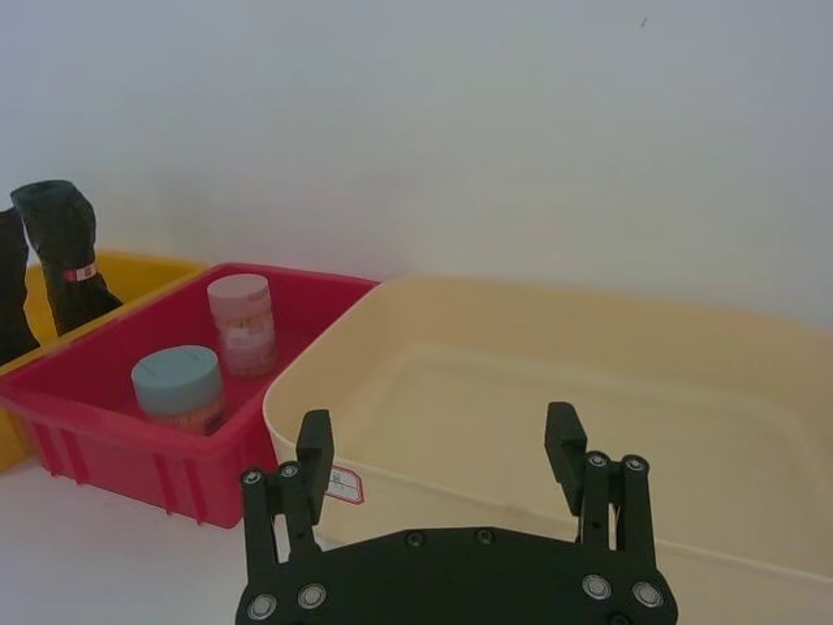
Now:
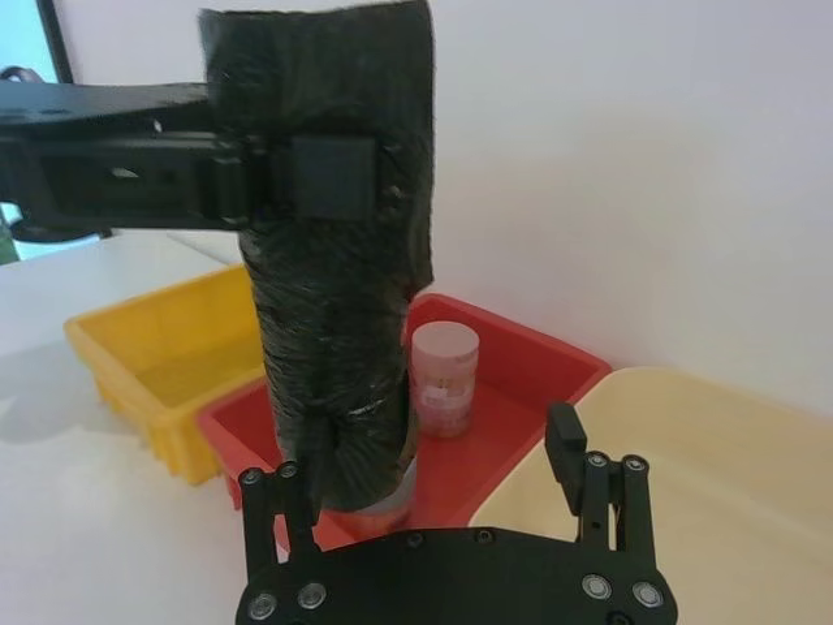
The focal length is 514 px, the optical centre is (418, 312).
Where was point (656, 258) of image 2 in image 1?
[394, 190]
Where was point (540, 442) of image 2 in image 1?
[324, 333]
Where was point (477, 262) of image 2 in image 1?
[259, 227]
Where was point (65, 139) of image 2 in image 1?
moved
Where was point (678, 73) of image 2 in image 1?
[372, 43]
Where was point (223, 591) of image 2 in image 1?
[56, 537]
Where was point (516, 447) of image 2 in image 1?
hidden
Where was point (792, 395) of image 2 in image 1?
[505, 271]
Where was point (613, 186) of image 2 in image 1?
[349, 138]
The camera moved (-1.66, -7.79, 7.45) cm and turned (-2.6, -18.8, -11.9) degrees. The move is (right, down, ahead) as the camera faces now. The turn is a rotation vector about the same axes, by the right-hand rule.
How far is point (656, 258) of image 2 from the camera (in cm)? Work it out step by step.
In image 1: (394, 190)
Lens distortion: small
Corrected for the turn = (394, 190) rotated by (2.6, 18.8, 11.9) degrees = (597, 174)
Shift in y = 174 - 258 = -84 px
Pixels from centre = 174 - 312 = -138 px
Depth = (focal length × move down - pixels from centre × move ahead) / shift = (514 × (-7.79) - (-138) × 7.45) / (-84) = (-4004.06 - (-1028.1)) / (-84) = -2975.96 / (-84) = 35.4 cm
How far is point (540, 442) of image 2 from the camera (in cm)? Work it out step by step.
In image 1: (324, 333)
Lens distortion: small
Corrected for the turn = (324, 333) rotated by (2.6, 18.8, 11.9) degrees = (493, 307)
Shift in y = 307 - 442 = -135 px
Pixels from centre = 307 - 312 = -5 px
Depth = (focal length × move down - pixels from centre × move ahead) / shift = (514 × (-7.79) - (-5) × 7.45) / (-135) = (-4004.06 - (-37.25)) / (-135) = -3966.81 / (-135) = 29.4 cm
